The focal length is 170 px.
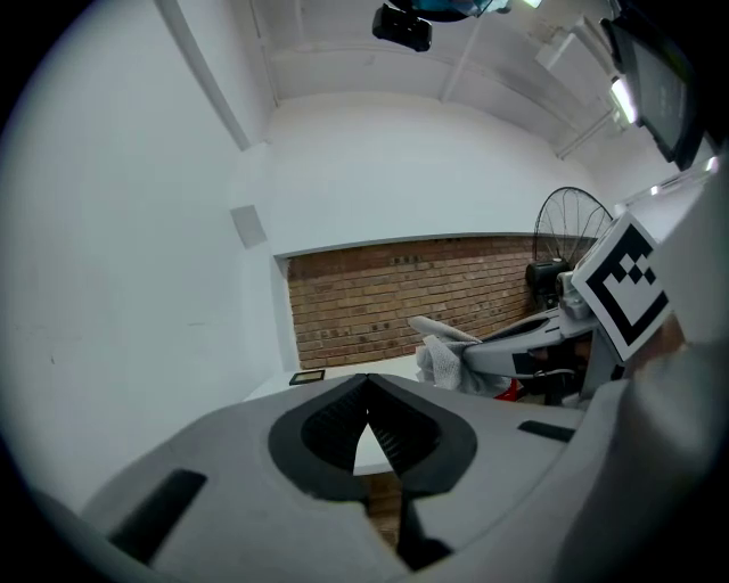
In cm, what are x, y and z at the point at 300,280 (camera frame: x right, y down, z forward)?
(-42.0, -6.2, 108.4)

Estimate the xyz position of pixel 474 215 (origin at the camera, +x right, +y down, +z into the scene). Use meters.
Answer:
(0.787, -0.532, 1.044)

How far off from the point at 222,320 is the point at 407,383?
838 mm

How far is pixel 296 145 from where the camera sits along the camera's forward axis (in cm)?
101.4

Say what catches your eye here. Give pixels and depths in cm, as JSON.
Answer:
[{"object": "cloth", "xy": [442, 351], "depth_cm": 15.7}]

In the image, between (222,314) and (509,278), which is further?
(509,278)

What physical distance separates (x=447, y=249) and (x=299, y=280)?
1.063 meters

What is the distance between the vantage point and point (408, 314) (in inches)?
43.10

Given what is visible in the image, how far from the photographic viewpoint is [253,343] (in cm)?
81.1

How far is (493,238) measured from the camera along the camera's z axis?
47.26 inches

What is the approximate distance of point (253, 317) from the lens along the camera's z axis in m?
0.839

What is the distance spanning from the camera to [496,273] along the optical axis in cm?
116.8

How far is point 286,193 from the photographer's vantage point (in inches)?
38.15

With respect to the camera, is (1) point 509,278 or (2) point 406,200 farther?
(1) point 509,278

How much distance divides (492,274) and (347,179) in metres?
1.284

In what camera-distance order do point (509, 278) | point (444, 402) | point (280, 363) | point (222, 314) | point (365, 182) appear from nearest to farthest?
point (444, 402) < point (222, 314) < point (280, 363) < point (365, 182) < point (509, 278)

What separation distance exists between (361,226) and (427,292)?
2.008 ft

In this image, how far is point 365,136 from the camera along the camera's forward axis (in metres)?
1.053
